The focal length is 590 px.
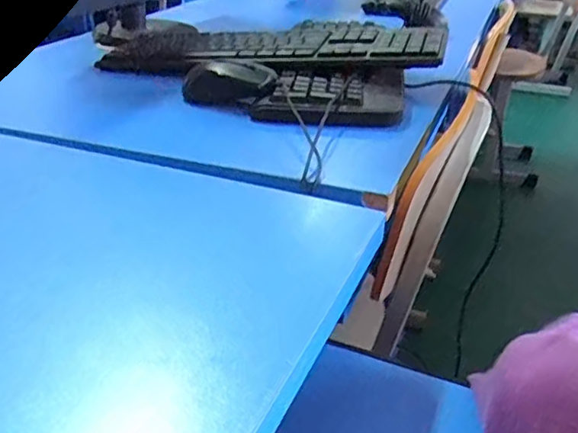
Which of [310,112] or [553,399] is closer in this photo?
[553,399]

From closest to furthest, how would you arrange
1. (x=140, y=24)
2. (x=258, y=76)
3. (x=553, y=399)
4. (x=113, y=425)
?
(x=553, y=399) → (x=258, y=76) → (x=113, y=425) → (x=140, y=24)

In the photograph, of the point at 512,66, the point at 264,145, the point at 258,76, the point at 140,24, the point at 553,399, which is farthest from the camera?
the point at 512,66

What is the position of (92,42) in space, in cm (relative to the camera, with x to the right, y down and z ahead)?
(-29.7, -26.4, 89.2)

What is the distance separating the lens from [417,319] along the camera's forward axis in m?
1.46

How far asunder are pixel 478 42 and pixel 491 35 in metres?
0.05

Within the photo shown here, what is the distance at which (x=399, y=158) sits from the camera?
0.55m

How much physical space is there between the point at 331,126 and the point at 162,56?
0.30m

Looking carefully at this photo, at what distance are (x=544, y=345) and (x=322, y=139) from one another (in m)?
0.29

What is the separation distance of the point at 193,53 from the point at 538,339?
0.55 meters

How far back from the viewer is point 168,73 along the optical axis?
72.6 centimetres

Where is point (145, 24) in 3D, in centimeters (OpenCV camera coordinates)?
(-23.0, -30.7, 94.4)

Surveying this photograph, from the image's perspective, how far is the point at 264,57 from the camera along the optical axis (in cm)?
69.0

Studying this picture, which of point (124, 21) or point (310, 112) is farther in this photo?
point (124, 21)

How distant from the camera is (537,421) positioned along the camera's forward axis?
28.8 centimetres

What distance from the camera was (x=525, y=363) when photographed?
32.1cm

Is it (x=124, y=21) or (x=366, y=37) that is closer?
(x=366, y=37)

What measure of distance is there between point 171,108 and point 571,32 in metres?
2.24

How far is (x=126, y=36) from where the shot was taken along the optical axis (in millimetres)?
910

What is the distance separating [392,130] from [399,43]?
17.7 centimetres

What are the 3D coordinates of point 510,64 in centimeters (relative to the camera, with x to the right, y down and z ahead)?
(78.9, -54.2, 209.9)

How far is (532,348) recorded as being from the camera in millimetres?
337

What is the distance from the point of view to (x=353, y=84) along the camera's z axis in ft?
2.09
